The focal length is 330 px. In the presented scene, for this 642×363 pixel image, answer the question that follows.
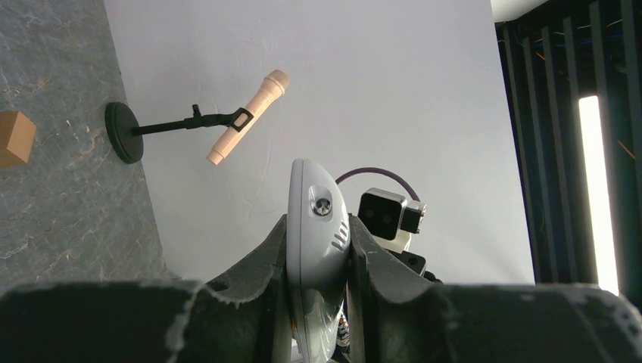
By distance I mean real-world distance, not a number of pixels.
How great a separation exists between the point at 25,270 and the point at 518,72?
2.481 m

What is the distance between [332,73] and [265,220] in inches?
15.56

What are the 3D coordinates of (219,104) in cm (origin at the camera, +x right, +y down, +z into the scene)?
(-24.8, -18.0, 76.0)

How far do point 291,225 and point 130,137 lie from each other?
2.065 feet

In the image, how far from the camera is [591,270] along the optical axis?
2026mm

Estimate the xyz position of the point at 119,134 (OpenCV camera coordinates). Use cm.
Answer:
(-36.1, -8.2, 56.7)

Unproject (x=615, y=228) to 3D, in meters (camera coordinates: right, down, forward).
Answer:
(1.521, 0.244, 1.697)

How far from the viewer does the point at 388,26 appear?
0.820 meters

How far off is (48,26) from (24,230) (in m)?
0.297

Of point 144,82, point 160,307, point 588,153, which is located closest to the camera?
point 160,307

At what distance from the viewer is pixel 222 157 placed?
2.060 ft

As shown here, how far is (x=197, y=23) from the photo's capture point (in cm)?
74.5

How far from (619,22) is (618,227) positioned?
1046mm

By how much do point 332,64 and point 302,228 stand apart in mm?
767

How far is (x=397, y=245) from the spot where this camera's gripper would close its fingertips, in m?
0.190

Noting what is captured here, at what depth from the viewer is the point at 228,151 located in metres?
0.632

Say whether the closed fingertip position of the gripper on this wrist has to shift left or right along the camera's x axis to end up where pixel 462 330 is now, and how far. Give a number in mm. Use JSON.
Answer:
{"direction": "right", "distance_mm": 16}

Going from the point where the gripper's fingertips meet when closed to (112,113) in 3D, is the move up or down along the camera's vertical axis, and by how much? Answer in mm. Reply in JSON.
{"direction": "up", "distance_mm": 138}

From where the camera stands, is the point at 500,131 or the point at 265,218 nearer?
the point at 265,218

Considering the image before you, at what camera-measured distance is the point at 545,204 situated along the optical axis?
2140 mm

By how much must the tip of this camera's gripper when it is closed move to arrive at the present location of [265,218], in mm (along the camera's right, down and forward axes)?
(-144, 69, 639)

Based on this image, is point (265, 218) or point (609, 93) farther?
point (609, 93)

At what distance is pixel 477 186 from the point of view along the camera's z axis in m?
0.879

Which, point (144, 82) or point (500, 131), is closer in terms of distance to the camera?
point (144, 82)

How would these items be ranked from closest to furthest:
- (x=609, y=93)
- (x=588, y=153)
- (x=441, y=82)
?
(x=441, y=82) → (x=609, y=93) → (x=588, y=153)

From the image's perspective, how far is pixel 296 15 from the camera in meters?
0.782

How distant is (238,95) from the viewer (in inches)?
30.18
